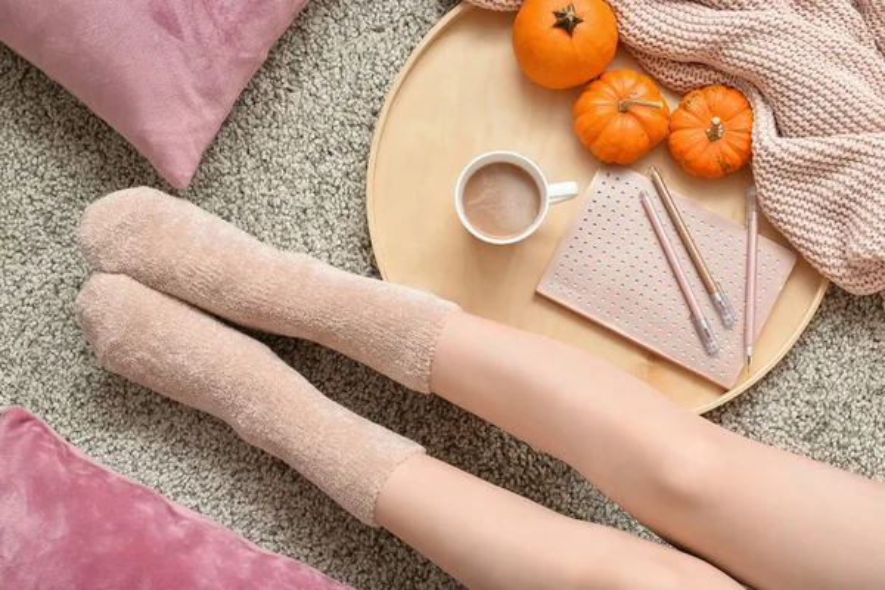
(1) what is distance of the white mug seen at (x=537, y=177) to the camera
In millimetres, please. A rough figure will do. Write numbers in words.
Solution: one thousand sixty-six millimetres
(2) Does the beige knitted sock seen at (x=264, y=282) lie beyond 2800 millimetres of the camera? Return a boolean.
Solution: false
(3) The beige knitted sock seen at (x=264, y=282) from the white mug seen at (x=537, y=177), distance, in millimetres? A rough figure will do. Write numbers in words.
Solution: two hundred fifty-six millimetres
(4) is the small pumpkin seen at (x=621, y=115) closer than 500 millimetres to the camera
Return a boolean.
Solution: false
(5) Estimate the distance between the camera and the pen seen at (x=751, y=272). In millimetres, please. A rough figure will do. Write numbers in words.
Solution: one thousand one hundred four millimetres
